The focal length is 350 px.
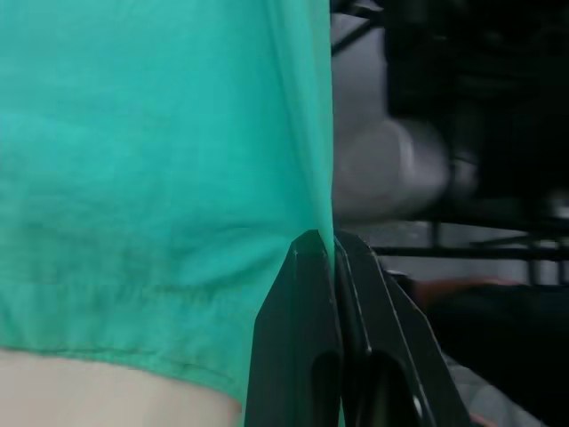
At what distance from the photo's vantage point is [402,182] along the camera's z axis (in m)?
0.31

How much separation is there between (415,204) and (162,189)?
265 millimetres

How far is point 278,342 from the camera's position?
61mm

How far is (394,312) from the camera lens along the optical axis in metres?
0.07

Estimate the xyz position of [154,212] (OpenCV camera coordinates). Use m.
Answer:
(-0.041, 0.000, 0.110)

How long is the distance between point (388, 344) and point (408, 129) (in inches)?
11.12

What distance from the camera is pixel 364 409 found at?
60 millimetres

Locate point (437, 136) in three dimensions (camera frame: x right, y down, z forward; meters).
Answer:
(0.134, -0.066, 0.305)

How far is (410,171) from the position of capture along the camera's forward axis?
1.013ft

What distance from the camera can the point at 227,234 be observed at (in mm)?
110

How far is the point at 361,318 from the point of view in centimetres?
6.3

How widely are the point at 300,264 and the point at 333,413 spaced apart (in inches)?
1.12

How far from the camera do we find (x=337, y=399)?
5.7 centimetres

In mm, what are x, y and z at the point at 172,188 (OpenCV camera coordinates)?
(-35, -8, 109)

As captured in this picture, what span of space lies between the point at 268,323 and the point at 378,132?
0.953 ft

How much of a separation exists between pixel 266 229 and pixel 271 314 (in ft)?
0.14

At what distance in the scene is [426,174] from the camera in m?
0.31
